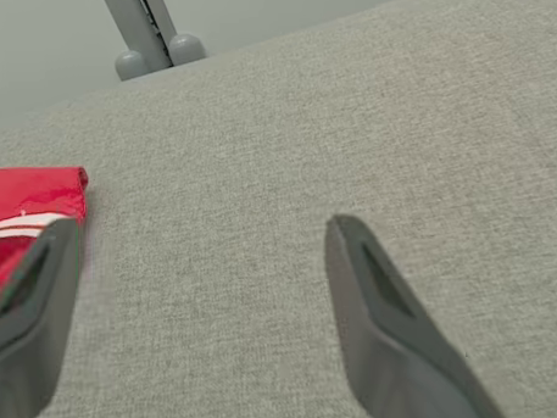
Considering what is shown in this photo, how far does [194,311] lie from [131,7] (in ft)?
1.716

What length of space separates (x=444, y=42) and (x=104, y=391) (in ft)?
0.746

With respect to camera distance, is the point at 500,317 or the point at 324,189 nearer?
the point at 500,317

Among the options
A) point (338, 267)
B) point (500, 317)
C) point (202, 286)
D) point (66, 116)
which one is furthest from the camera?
point (66, 116)

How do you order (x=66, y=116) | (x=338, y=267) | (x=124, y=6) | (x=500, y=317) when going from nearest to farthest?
1. (x=338, y=267)
2. (x=500, y=317)
3. (x=66, y=116)
4. (x=124, y=6)

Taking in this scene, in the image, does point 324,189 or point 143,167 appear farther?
point 143,167

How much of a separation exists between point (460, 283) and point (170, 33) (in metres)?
0.555

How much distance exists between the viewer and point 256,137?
11.01 inches

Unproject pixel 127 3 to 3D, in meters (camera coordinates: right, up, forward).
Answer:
(-0.169, 0.231, 0.638)

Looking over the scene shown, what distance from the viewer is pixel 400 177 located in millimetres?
235

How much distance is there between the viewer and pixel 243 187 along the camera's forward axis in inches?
10.02

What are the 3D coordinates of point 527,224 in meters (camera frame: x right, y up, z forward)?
(0.078, -0.004, 0.205)

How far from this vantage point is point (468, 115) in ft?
0.834

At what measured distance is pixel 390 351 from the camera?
8.3 cm

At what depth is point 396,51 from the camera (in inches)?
12.20

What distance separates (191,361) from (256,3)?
53.1 centimetres

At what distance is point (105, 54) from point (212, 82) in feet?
1.278

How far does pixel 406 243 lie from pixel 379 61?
0.420ft

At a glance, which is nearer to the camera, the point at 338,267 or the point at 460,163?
the point at 338,267

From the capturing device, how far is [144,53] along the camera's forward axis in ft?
2.242

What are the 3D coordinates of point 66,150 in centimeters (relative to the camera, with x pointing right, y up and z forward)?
(-11.8, 3.2, 32.1)

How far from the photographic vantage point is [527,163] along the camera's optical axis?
0.740 feet

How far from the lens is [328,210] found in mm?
231
